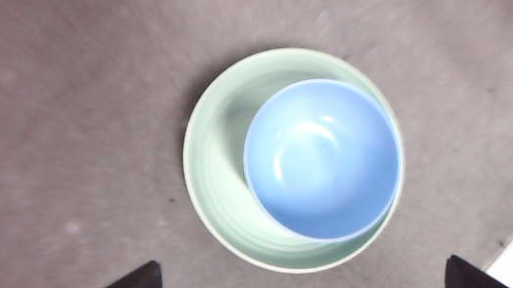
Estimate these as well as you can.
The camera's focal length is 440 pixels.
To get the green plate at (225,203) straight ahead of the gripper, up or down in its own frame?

down

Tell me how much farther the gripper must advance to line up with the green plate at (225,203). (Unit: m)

0.249 m

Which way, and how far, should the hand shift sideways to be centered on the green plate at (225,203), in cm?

7.2 cm to the left

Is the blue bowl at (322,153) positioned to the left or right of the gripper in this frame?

right

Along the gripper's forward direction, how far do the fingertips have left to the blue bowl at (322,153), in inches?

11.4 in

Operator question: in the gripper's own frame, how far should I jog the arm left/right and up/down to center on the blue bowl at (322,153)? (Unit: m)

0.015 m to the right, then 0.066 m down

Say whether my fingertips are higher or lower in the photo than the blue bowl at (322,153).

lower

